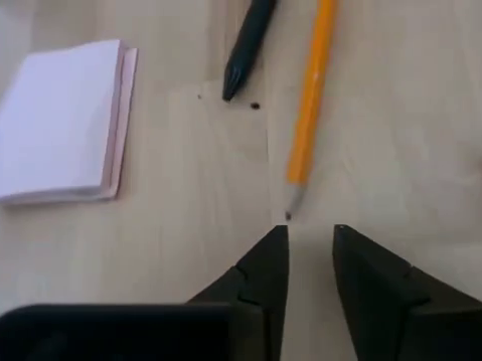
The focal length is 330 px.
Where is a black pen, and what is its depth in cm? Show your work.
Location: (247, 48)
Edge pixels: (234, 44), (258, 53)
Apparent size = sqrt((258 - 234)**2 + (53 - 44)**2) = 26 px
Physical size ~ 1.0 cm
Distance from the camera = focal length * physical size / apparent size = 330 * 1.0 / 26 = 12.7 cm
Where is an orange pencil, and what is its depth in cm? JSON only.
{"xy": [300, 165], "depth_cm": 11.4}
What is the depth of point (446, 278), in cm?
9.6
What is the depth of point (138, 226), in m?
0.13
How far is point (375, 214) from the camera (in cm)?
10.5
